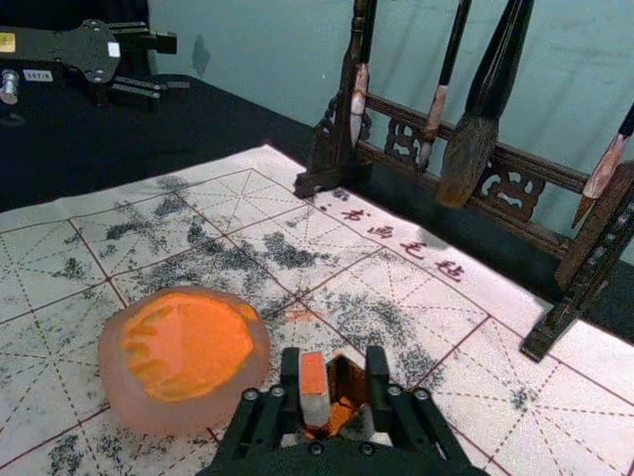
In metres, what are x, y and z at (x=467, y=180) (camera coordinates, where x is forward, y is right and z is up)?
(0.278, 0.109, 0.041)

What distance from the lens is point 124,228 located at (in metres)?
0.340

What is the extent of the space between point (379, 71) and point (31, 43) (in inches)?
13.85

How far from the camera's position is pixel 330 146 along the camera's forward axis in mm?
396

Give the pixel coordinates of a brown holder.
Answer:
(347,383)

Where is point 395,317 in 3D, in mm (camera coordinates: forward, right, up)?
(274, 57, -56)

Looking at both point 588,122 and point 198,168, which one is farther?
point 198,168

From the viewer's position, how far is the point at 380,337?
0.260m

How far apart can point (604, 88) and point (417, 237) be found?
198 millimetres

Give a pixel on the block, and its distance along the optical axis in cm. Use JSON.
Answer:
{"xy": [314, 389], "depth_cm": 13.9}

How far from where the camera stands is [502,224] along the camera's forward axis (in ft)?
0.944

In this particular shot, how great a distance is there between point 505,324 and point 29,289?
338mm

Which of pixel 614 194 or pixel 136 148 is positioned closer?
pixel 614 194

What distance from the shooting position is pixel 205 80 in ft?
2.492

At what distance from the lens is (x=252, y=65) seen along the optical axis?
0.643 metres

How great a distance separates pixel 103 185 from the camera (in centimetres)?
39.6

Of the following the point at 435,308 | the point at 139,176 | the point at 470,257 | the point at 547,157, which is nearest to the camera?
the point at 435,308

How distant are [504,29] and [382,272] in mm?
182

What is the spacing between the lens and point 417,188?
0.435m
